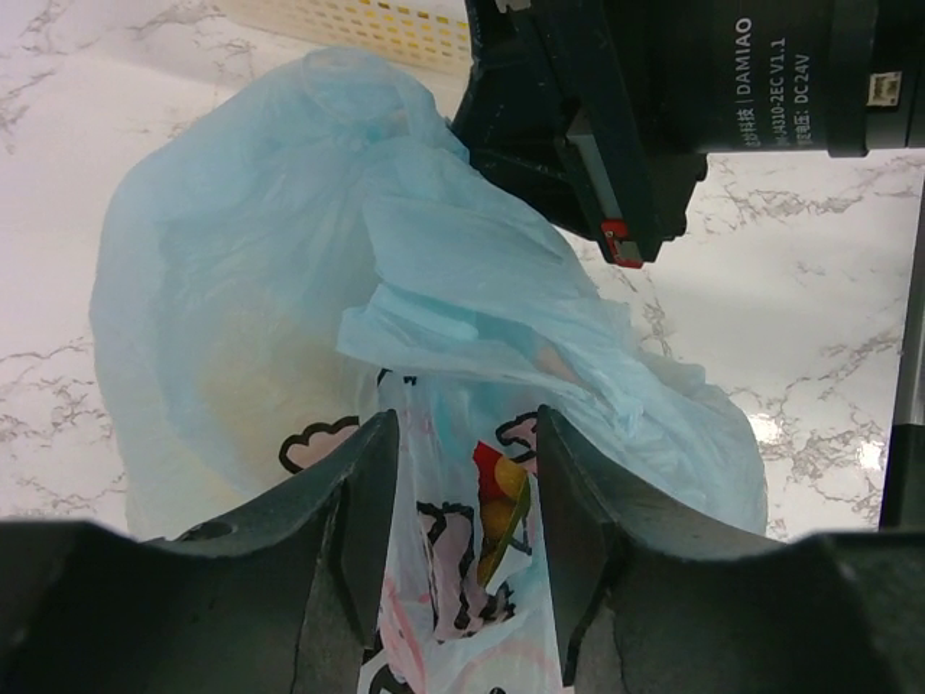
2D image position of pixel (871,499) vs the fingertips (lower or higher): Lower.
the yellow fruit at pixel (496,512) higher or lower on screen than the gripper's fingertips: Lower.
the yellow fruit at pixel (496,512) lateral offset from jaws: Right by 0.8cm.
